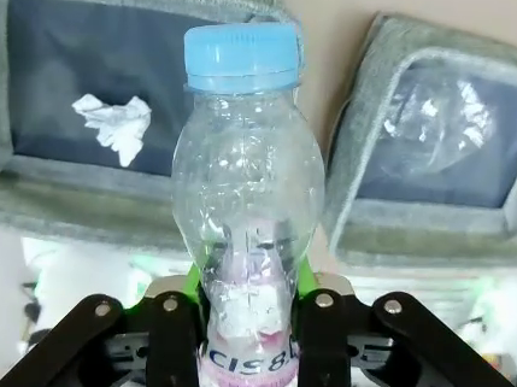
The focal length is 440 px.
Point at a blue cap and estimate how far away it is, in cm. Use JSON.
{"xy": [247, 58], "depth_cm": 10.5}
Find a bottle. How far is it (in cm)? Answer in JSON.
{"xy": [247, 176], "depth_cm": 10.5}
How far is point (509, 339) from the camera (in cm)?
64.9
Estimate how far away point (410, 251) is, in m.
0.42
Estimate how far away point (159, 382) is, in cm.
8.1
